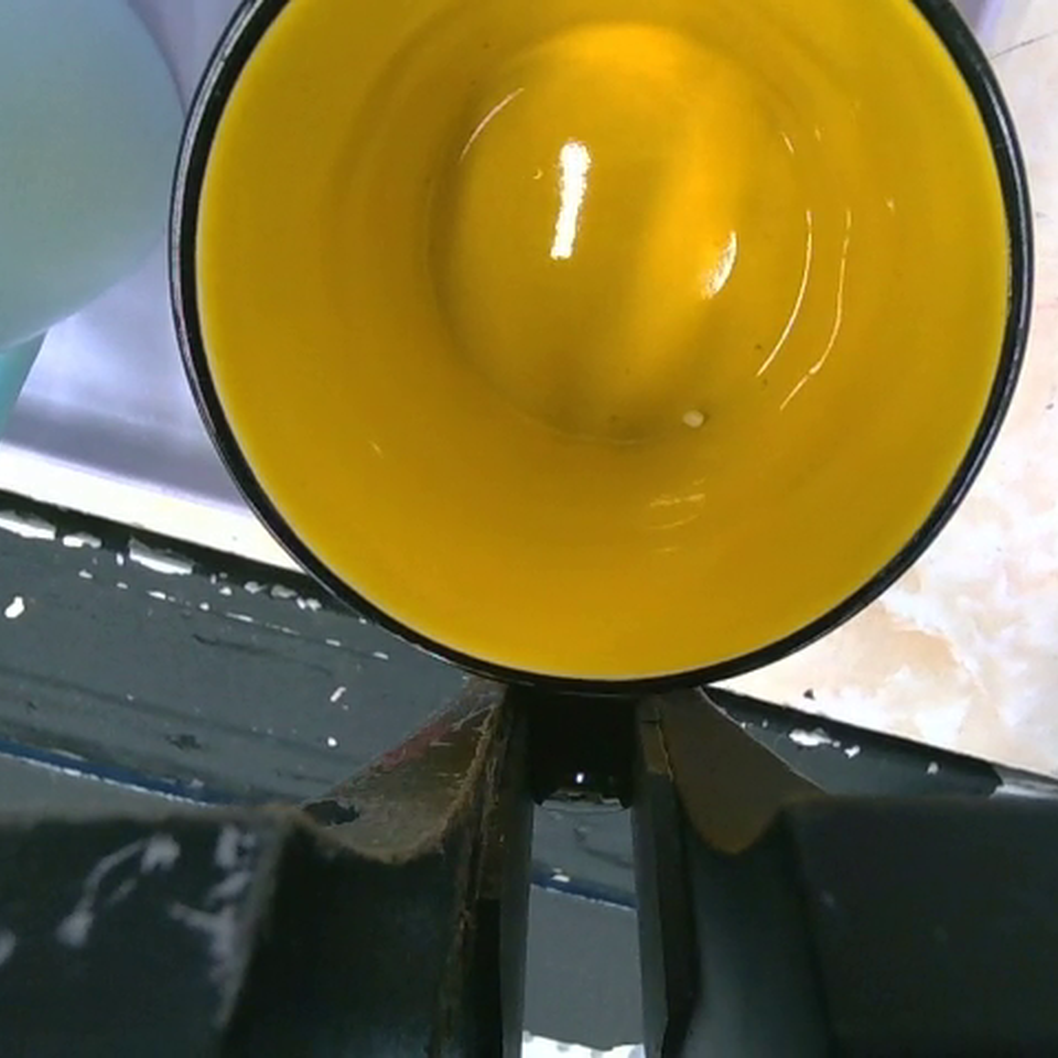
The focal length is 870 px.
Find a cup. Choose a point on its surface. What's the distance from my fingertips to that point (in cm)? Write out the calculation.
Where the fingertips would meet: at (590, 653), depth: about 14.9 cm
Cup: at (605, 320), depth: about 14.2 cm
Forward = object depth - fingertip depth = 14.2 - 14.9 = -0.7 cm
Right of the fingertips: about 0.2 cm
Down from the fingertips: about -5.6 cm
Distance = sqrt(forward^2 + right^2 + down^2) = sqrt((-0.7)^2 + 0.2^2 + (-5.6)^2) = 5.6 cm
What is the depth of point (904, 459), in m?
0.103
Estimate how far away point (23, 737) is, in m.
0.212
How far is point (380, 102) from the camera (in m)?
0.107
